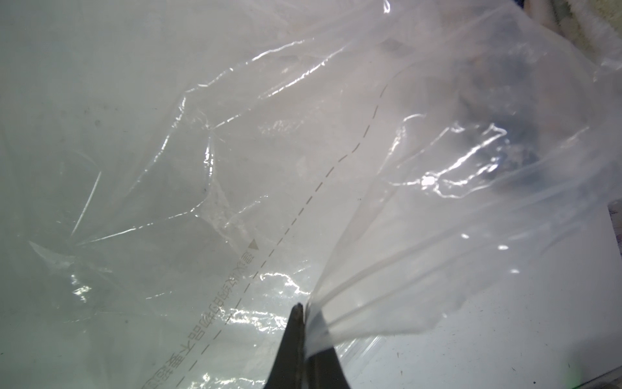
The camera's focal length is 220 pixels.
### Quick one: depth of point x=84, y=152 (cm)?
15.8 cm.

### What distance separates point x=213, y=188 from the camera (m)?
0.184 m.

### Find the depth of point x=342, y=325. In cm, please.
20.9 cm.

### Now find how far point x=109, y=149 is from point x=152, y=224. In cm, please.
6.2 cm.

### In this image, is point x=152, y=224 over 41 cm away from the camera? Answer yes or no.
No.

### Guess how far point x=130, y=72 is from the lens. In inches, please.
6.9 in.

